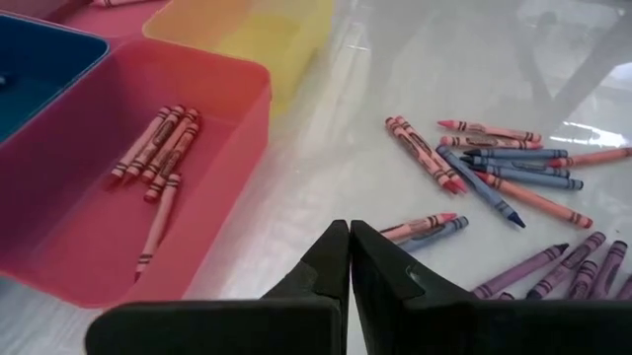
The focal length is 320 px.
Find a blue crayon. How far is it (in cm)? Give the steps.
Pixel: (488, 193)
Endpoints: (440, 146), (522, 227)
Apparent span = sqrt((522 - 440)**2 + (227 - 146)**2) = 115 px
Actual span ~ 9.1 cm
Distance from the camera = focal length * actual span / apparent span = 320 * 9.1 / 115 = 25.3 cm
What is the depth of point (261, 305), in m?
0.036
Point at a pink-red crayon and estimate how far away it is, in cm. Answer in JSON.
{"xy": [461, 126], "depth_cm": 29.8}
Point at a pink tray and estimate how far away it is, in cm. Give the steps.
Pixel: (75, 226)
Endpoints: (51, 293), (186, 49)
Apparent span = sqrt((186 - 51)**2 + (293 - 49)**2) = 279 px
Actual span ~ 19.4 cm
Distance from the camera = focal length * actual span / apparent span = 320 * 19.4 / 279 = 22.3 cm
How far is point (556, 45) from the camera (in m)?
0.411
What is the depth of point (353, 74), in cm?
35.0
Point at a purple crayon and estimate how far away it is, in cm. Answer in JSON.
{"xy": [558, 274], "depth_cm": 22.2}
